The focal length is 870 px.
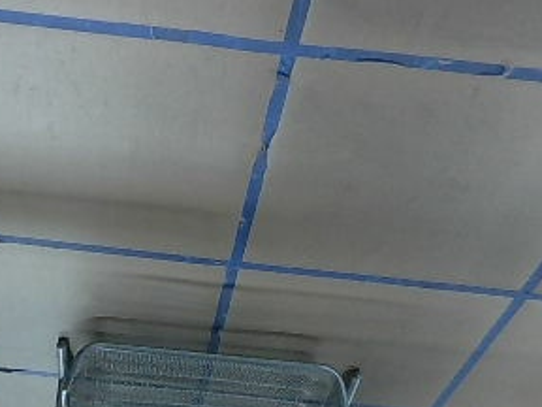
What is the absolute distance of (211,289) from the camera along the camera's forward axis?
0.750m

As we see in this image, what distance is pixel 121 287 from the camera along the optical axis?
2.460 feet

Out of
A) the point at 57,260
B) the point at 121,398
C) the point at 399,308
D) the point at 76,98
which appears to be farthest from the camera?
the point at 121,398

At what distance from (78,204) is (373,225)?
0.739ft

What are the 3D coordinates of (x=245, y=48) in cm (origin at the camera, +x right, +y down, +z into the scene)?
(-1.6, -9.5, 53.3)

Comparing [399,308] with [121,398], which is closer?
[399,308]

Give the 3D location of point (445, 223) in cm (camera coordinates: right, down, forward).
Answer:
(12.9, 1.5, 67.3)

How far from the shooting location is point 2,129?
23.23 inches

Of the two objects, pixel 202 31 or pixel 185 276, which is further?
pixel 185 276

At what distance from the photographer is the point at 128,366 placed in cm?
81.5

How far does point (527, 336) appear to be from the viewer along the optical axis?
80.1cm

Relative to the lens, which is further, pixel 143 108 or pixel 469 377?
pixel 469 377

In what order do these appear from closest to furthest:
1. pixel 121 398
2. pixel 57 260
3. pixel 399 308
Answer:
pixel 57 260, pixel 399 308, pixel 121 398

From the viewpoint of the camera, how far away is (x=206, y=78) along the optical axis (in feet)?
1.810

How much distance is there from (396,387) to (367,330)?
11.7 centimetres

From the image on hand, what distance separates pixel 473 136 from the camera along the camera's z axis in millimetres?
596

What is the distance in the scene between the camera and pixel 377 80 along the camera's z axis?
21.83 inches

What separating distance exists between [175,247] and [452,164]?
226 millimetres

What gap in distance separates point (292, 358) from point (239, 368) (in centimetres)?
5.4

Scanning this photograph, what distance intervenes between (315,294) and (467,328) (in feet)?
0.472

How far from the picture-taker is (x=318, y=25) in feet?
1.703

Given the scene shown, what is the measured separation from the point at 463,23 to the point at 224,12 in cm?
13.8

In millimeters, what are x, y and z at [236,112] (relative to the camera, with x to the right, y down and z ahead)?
(-23, -60, 577)
